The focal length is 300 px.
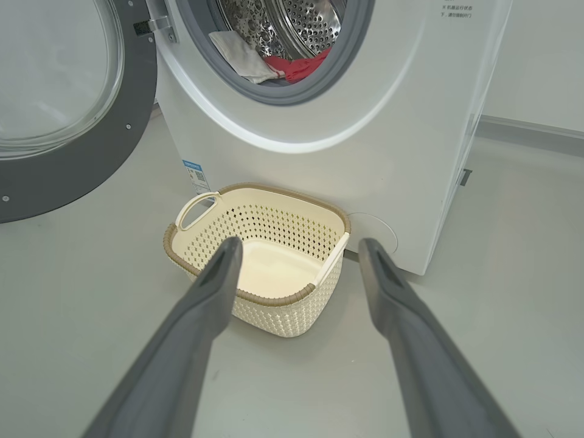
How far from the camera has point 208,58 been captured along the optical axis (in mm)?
524

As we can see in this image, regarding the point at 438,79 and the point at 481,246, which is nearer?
the point at 438,79

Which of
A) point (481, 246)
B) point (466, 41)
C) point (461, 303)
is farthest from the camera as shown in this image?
point (481, 246)

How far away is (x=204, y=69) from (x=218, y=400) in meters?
0.54

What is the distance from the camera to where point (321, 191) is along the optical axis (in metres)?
0.53

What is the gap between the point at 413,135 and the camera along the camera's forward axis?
39.3cm

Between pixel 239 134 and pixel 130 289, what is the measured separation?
38.1 centimetres

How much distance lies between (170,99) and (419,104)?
1.529 feet

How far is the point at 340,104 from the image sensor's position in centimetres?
43.8

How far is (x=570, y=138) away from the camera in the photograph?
2.605 ft

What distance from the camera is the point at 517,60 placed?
743 millimetres

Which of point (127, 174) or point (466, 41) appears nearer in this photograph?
point (466, 41)

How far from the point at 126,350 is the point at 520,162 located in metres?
0.99

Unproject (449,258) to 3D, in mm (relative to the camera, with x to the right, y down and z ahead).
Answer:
(295, 74, 554)

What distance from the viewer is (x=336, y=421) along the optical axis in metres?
0.36

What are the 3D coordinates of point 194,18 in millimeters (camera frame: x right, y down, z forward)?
(-155, -317, 490)

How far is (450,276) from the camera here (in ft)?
1.71
